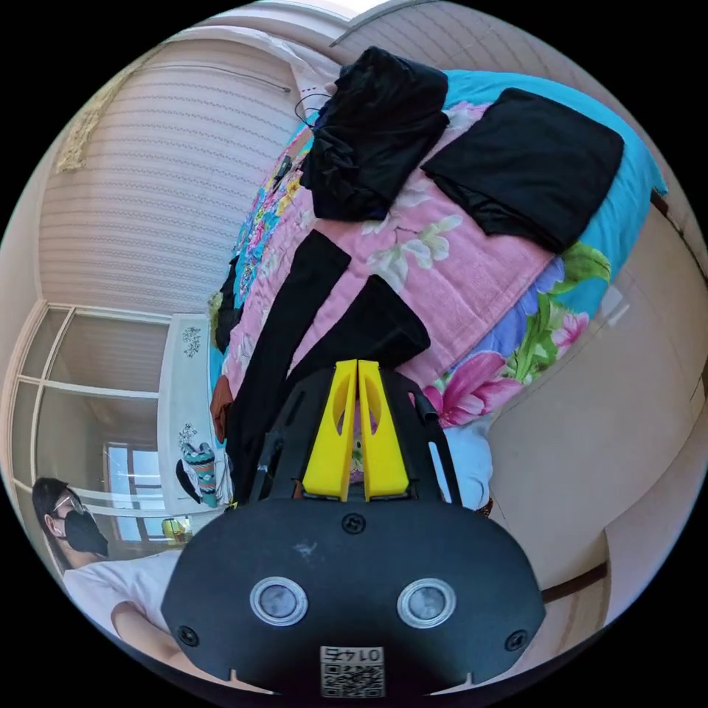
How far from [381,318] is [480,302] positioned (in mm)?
128

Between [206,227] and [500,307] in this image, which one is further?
[206,227]

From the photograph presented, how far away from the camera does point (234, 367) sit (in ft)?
2.844

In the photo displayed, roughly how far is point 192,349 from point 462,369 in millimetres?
2112

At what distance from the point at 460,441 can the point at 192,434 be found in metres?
1.683

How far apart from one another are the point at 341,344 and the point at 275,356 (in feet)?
0.919

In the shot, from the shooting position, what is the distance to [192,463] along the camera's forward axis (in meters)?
0.758

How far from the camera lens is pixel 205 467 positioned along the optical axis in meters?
0.781

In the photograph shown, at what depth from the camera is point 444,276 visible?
222 millimetres

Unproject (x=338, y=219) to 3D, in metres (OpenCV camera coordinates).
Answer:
(-0.037, -0.303, 0.379)

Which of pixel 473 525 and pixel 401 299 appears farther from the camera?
pixel 401 299

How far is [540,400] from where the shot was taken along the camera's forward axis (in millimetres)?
496

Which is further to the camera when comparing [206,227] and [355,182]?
[206,227]

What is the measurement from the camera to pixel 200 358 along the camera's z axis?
1570mm

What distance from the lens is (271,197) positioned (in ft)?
2.830

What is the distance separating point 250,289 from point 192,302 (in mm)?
1545

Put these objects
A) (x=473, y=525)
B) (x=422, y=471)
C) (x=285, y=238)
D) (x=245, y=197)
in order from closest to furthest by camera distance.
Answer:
1. (x=473, y=525)
2. (x=422, y=471)
3. (x=285, y=238)
4. (x=245, y=197)

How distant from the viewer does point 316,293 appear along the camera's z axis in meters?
0.408

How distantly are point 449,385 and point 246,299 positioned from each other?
2.991 feet

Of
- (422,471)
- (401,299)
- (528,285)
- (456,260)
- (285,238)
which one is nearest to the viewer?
(422,471)

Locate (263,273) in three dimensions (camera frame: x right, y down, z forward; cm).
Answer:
(-34.1, -32.8, 68.7)

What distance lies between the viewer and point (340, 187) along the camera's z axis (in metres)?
0.280

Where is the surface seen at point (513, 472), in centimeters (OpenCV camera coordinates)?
(53.8, 37.2, 52.4)
